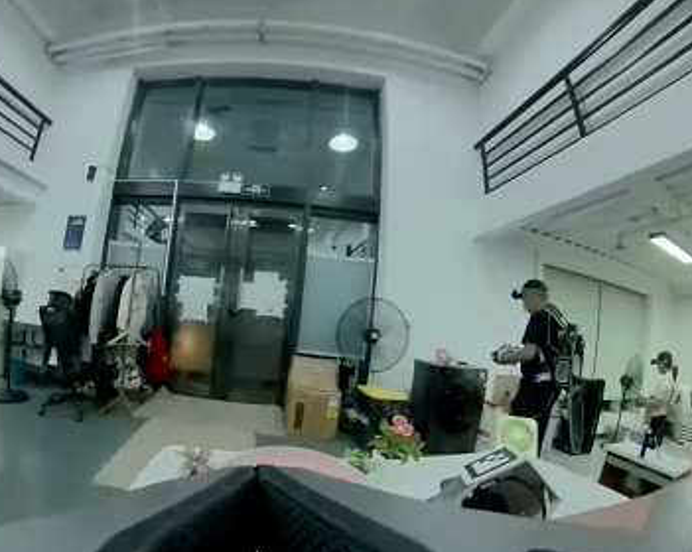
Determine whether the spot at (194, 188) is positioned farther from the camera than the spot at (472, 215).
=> No
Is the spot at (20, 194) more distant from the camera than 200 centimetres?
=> Yes
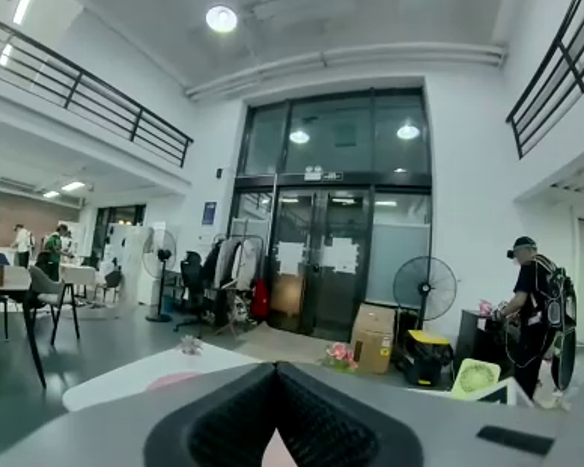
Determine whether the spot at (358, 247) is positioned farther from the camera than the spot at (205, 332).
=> Yes
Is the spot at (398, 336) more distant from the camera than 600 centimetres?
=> No
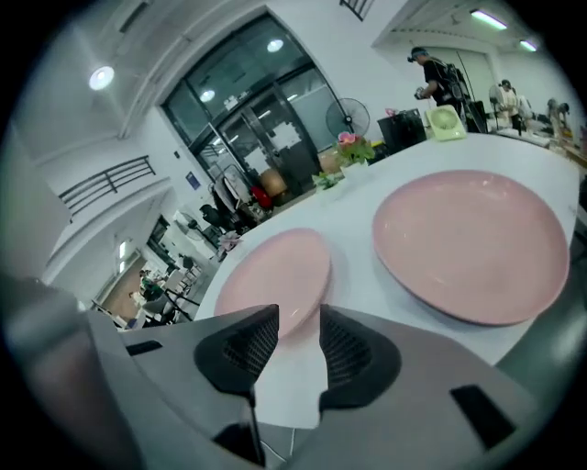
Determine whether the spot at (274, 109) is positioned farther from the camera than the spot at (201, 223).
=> No
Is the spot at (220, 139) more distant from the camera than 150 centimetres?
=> Yes
